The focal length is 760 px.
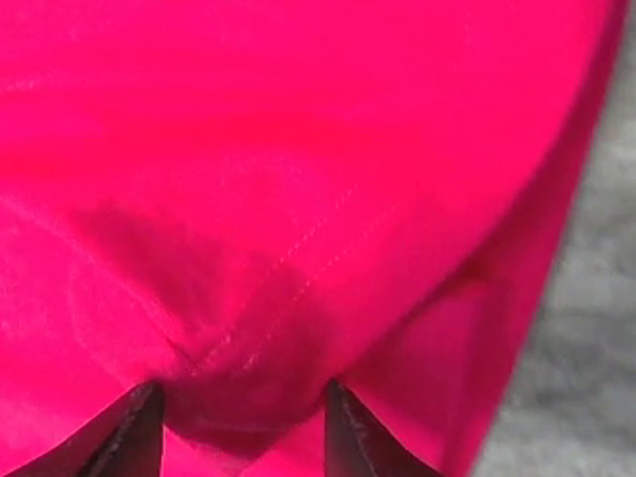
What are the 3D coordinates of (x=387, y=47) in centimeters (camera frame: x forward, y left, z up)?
(14.1, -1.2, 3.4)

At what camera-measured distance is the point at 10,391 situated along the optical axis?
199 millimetres

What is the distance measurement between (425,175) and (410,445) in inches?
2.34

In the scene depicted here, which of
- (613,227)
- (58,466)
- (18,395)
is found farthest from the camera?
(18,395)

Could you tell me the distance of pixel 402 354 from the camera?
0.517ft

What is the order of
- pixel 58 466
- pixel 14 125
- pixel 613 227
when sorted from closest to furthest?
pixel 58 466, pixel 613 227, pixel 14 125

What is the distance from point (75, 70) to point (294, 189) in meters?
0.05

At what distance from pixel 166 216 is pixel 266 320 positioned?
0.106ft

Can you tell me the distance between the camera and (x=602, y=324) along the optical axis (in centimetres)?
14.7

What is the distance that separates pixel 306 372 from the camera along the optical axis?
0.526ft

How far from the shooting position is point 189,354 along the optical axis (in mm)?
167

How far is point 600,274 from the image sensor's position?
0.472 feet

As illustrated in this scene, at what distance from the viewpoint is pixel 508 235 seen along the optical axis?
0.14m

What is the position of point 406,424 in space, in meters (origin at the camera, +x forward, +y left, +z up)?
(0.161, -0.019, -0.040)

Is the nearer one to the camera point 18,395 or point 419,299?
point 419,299

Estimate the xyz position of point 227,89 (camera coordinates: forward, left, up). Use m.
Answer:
(0.153, 0.018, 0.029)

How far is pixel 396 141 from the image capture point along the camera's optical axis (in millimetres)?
145

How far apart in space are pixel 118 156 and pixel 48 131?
17 millimetres

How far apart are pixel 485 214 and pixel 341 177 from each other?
0.03 meters

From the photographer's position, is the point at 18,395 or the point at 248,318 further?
the point at 18,395

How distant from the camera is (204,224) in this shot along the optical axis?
0.536ft

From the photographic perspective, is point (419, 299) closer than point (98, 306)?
Yes
